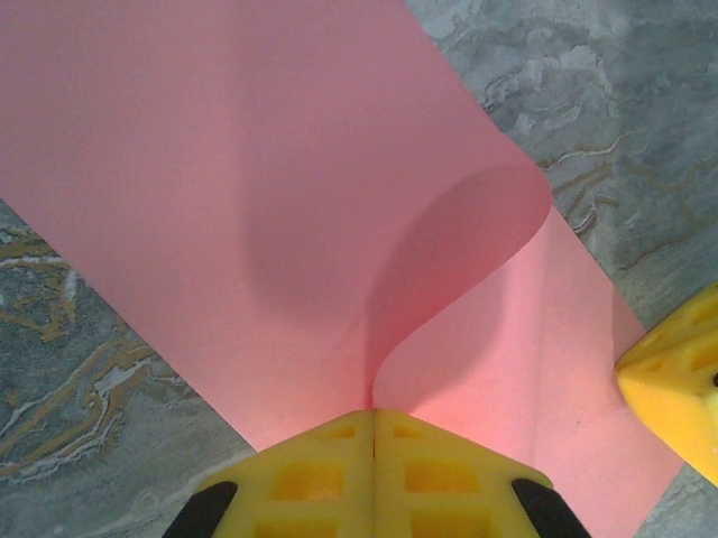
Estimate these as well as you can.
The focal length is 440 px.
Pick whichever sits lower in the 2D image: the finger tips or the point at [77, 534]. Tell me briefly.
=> The point at [77, 534] is lower in the 2D image.
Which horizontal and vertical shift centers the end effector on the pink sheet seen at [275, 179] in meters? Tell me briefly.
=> Roughly 0.02 m to the left and 0.05 m up.
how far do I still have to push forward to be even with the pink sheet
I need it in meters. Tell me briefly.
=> About 0.03 m.
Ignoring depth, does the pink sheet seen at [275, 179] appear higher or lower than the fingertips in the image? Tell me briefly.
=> In the image, the pink sheet seen at [275, 179] appears higher than the fingertips.
